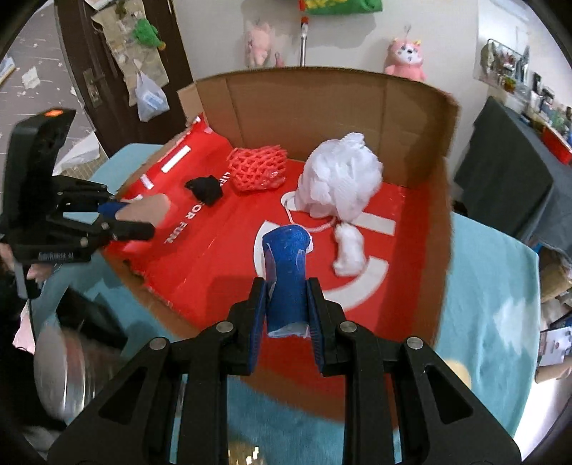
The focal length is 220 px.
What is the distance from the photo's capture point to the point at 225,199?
28.0 centimetres

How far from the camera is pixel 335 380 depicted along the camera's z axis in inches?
5.41

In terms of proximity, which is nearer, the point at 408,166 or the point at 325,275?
the point at 325,275

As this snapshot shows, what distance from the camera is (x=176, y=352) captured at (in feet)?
0.214

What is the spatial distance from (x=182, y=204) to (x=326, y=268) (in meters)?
0.214

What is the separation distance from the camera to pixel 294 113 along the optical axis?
253 millimetres

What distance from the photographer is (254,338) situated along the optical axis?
75mm

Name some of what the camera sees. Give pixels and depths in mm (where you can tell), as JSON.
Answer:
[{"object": "small white wad", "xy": [348, 250], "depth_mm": 188}, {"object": "blue roll", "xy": [286, 272], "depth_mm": 117}, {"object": "teal cloth", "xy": [483, 303]}]

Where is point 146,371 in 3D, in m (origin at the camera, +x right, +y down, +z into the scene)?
(-0.044, 0.046, 0.049)

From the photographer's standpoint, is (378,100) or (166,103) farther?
(166,103)

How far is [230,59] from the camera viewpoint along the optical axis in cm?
106.2

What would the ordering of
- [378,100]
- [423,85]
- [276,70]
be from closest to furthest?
[423,85]
[378,100]
[276,70]

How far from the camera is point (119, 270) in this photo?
187 millimetres

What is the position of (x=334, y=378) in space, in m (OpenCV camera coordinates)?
(0.039, 0.116, 0.138)

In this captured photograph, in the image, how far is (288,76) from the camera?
21.4 cm

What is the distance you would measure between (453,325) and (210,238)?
0.892ft

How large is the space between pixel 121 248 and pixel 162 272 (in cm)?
8.2

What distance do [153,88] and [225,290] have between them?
53.02 inches
